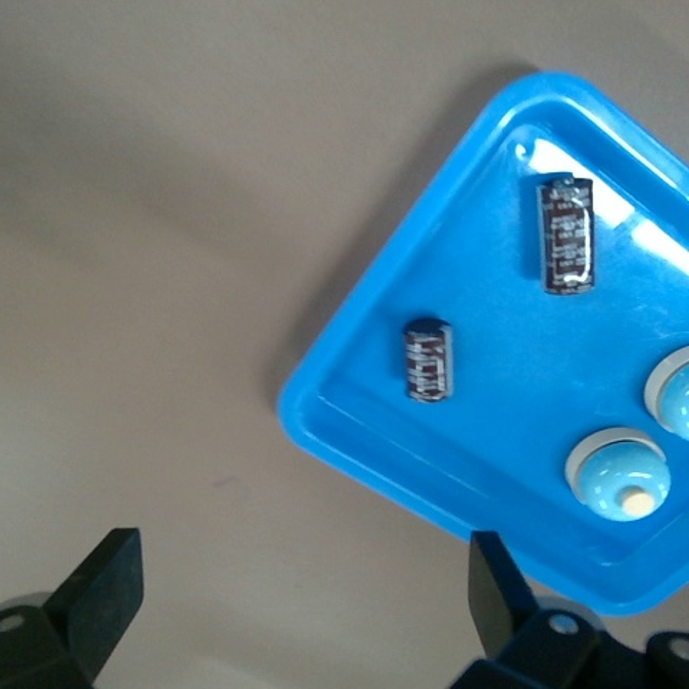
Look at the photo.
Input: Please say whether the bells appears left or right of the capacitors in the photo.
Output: right
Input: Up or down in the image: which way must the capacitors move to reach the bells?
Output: down
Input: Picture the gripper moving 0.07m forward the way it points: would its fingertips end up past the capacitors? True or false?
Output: False
